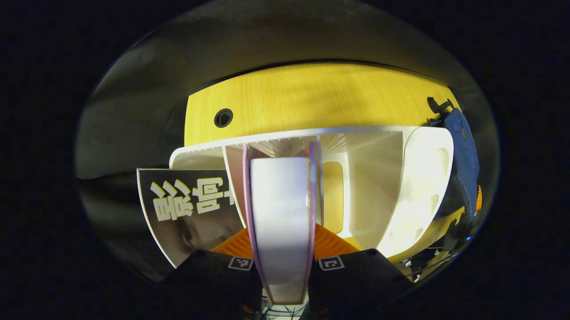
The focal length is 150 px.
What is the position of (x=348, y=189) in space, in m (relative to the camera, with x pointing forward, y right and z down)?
(0.287, 0.138, 0.066)

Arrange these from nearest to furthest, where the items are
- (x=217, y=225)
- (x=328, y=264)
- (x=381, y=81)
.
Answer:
1. (x=328, y=264)
2. (x=217, y=225)
3. (x=381, y=81)

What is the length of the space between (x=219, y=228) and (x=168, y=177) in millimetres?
103

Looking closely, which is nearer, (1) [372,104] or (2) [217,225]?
(2) [217,225]

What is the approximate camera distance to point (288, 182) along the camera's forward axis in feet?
0.236

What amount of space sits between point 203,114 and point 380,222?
0.469 meters

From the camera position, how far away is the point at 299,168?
7.2 centimetres

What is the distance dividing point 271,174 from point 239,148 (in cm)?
7.8

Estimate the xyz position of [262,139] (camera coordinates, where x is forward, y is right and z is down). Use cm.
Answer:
(10.9, -1.7, -2.1)

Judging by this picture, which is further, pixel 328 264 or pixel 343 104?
pixel 343 104

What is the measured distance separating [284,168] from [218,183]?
0.129 meters

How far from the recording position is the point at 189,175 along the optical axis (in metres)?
0.127

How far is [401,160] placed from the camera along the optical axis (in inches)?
4.02

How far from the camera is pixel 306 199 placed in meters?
0.071

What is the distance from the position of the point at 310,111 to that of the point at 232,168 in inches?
9.34

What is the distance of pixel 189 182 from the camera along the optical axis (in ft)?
0.417

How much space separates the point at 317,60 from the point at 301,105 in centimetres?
16.2

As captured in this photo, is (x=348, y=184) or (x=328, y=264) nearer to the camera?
(x=328, y=264)

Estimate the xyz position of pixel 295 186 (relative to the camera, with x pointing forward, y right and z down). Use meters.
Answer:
(0.072, 0.005, 0.014)

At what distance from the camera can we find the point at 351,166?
0.276 metres

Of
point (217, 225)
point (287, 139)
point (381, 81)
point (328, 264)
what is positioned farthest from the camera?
point (381, 81)

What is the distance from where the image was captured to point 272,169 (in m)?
0.072

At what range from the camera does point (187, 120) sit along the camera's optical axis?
0.341 meters
